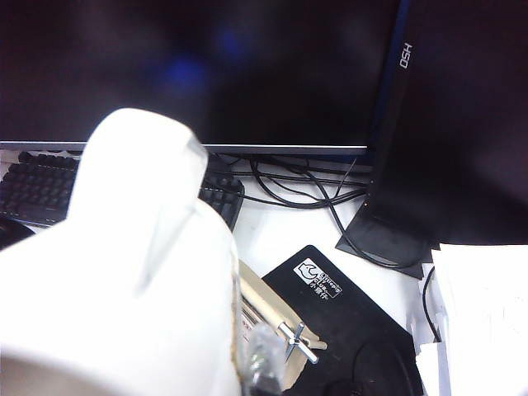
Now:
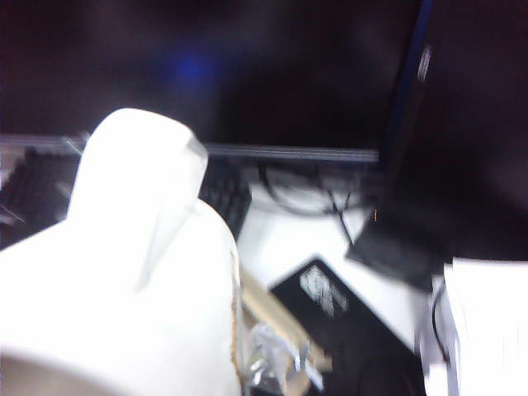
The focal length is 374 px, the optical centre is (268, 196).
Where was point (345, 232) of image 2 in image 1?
[336, 222]
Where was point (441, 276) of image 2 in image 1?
[431, 262]
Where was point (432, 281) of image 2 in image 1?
[422, 267]
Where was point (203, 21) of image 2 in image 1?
[193, 22]
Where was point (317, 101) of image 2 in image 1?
[305, 97]
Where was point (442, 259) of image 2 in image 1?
[431, 246]
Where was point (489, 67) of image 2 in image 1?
[467, 59]
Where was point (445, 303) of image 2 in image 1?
[435, 286]
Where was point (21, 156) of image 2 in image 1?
[15, 159]
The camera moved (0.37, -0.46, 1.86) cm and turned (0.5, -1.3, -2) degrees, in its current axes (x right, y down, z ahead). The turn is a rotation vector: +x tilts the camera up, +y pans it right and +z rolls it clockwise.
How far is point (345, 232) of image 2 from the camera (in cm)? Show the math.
Same point in image 1: (336, 222)
Lens distortion: small
Without the rotation = (336, 222) rotated by (-0.5, 1.3, 2) degrees = (344, 228)
Parallax in y = 228 − 232 = -4 px, too small to triangulate
Depth by eye ≈ 62.3 cm
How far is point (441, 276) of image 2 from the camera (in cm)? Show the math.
Same point in image 1: (431, 262)
Lens distortion: small
Without the rotation = (431, 262) rotated by (-0.5, 1.3, 2) degrees = (439, 272)
Parallax in y = 272 − 276 = -4 px, too small to triangulate
Depth by eye ≈ 56.3 cm
